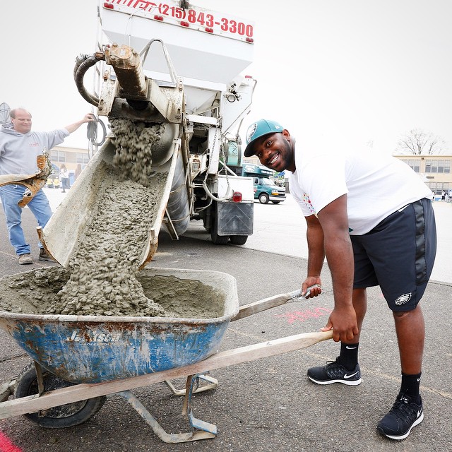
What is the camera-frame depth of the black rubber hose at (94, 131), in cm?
350.6
